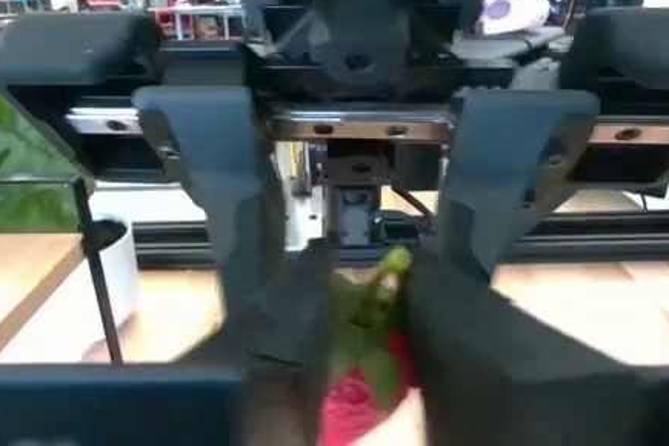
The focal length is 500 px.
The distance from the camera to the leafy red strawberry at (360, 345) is 98 mm.
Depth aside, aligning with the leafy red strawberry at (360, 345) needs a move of 2 mm to the left and 10 mm down.
